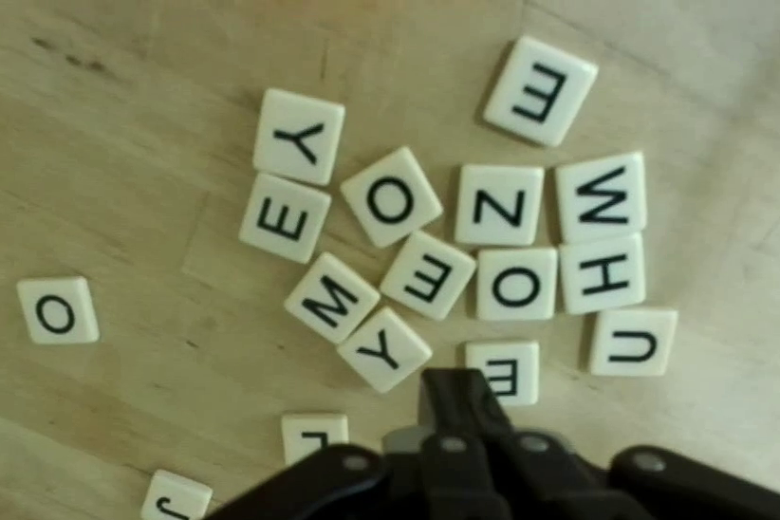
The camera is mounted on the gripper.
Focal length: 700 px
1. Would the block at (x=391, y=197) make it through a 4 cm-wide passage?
yes
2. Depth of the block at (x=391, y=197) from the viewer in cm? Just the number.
16.6
